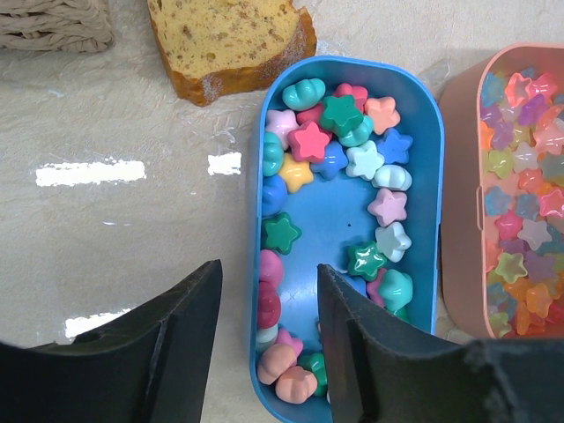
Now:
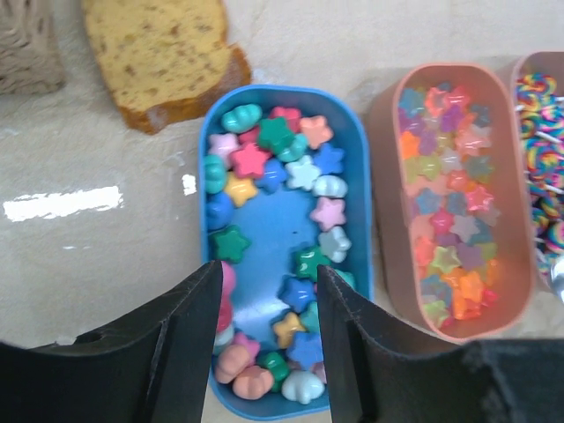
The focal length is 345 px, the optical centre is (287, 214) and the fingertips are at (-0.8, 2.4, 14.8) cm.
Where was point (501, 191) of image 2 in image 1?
out of view
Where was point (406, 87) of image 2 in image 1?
[489, 71]
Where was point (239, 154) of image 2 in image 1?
[298, 134]
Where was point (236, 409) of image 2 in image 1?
[278, 413]
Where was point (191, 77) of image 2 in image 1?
[253, 43]
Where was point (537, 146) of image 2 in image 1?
out of view
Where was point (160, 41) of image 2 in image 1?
[222, 0]
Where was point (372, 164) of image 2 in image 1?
[444, 156]
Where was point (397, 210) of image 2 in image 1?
[465, 209]
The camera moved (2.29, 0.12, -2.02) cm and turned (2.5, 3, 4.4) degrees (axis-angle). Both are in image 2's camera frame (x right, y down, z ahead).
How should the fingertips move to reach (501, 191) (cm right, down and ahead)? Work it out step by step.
Same point in image 1: out of view, so can't triangulate
Depth ≈ 26.0 cm
Right of the camera ≈ 16.4 cm
Down from the camera ≈ -1.7 cm
Offset = (right, down, depth) − fingertips = (16.4, -1.7, 26.0) − (-0.8, 2.4, 14.8) = (17.2, -4.1, 11.2) cm
Between the fingers? no
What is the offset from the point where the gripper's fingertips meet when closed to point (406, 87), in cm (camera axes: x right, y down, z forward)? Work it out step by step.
Same point in image 1: (489, 71)
Lens distortion: small
Without the rotation = (489, 71) rotated by (-2.5, -3, -4.4) degrees = (452, 78)
Shift in x = 452 − 406 = 46 px
Pixels from centre = 452 − 287 = 165 px
Depth = (focal length × move right − pixels from centre × move ahead) / shift = (345 × 2.29 − 165 × (-2.02)) / 46 = (790.05 − (-333.3)) / 46 = 1123.35 / 46 = 24.4 cm
Right of the camera = (x − centre x) × depth / focal length = (406 − 287) × 24.4 / 345 = 8.4 cm
Down from the camera = (y − centre y) × depth / focal length = (87 − 214) × 24.4 / 345 = -9.0 cm
Offset = (right, down, depth) − fingertips = (8.4, -9.0, 24.4) − (-0.8, 2.4, 14.8) = (9.2, -11.4, 9.6) cm
Between the fingers? no
